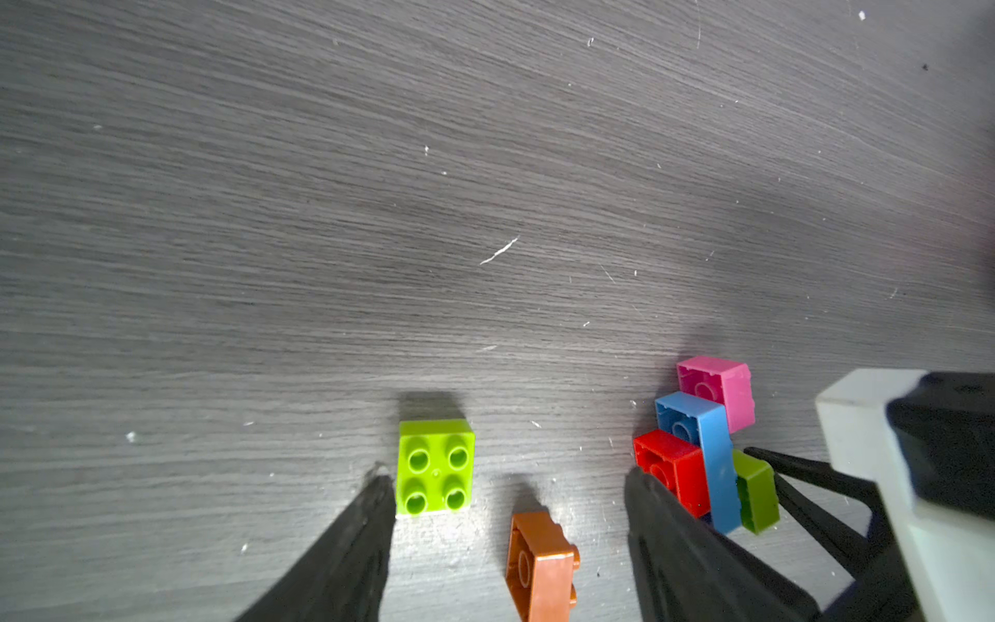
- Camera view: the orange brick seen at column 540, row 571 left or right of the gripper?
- Pretty sure it's right.
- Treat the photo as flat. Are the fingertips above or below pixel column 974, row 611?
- In the photo, the fingertips are above pixel column 974, row 611.
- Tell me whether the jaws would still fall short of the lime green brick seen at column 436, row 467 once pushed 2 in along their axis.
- Nope.
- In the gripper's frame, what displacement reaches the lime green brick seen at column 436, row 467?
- Move 2.7 cm left, 3.1 cm down and 3.5 cm forward.
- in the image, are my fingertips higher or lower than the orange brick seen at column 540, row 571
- The fingertips are higher in the image.
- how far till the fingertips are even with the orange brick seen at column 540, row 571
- 1.9 cm along the approach axis.
